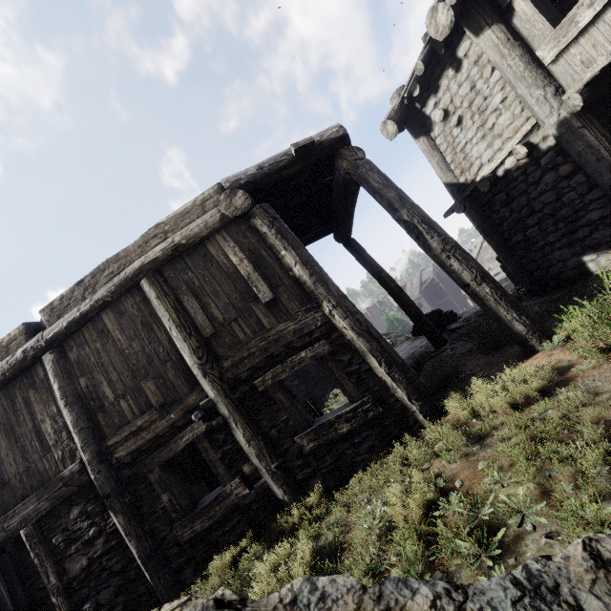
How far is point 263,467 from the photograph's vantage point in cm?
482

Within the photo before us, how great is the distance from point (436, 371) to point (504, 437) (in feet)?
10.7

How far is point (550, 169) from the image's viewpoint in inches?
238

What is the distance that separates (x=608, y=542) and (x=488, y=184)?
7544mm

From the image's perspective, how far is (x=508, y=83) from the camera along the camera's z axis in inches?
233

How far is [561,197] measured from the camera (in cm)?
611

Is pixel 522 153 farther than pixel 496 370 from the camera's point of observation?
Yes

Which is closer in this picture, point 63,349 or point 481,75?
point 63,349

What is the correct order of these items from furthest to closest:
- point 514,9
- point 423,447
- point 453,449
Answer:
point 514,9 > point 423,447 > point 453,449

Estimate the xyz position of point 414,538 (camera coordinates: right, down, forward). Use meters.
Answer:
(0.95, 2.04, 2.67)

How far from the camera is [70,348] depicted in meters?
5.75

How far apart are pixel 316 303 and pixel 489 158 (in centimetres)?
552

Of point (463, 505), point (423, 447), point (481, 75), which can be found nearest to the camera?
point (463, 505)

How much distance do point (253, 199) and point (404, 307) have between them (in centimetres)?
582

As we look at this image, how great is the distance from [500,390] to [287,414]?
306 cm

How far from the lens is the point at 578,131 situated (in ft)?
17.5

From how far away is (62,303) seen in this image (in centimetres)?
586

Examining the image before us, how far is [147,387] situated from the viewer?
5418mm

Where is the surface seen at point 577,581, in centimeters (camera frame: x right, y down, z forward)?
(87, 88, 98)

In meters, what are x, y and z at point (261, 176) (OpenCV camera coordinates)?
(-0.81, -2.35, 5.55)

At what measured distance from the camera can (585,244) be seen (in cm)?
614

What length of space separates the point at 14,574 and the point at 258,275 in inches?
582
